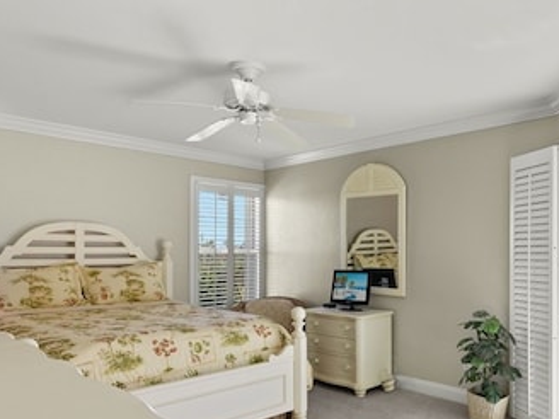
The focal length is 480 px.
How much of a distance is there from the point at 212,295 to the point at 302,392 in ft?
7.89

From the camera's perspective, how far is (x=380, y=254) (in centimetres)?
461

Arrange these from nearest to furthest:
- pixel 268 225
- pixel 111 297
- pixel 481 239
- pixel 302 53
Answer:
pixel 302 53 < pixel 481 239 < pixel 111 297 < pixel 268 225

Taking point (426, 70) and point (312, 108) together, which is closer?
point (426, 70)

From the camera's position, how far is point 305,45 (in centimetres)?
269

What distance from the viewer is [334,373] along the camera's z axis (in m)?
4.30

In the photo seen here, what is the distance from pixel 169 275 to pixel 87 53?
8.63 ft

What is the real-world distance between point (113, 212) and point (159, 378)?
2500 mm

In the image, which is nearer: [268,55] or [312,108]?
[268,55]

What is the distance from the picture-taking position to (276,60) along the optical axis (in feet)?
9.58

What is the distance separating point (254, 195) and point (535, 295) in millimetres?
3629

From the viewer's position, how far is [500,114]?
3.64 metres

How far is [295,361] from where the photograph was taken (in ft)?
11.1

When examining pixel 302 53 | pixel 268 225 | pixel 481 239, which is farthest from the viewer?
pixel 268 225

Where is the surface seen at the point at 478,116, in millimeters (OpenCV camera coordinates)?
(1622, -756, 3784)

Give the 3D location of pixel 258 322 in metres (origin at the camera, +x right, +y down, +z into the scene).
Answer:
(-0.13, 0.80, 3.41)

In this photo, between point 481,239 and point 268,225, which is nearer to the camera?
point 481,239

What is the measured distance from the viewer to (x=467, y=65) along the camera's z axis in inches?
110

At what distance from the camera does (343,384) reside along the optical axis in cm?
422

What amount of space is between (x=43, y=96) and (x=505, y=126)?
3408mm

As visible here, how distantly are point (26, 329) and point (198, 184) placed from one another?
2.62 m

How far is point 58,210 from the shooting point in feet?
15.6

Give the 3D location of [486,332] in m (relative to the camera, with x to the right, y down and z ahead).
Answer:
(1.52, 0.91, 3.28)
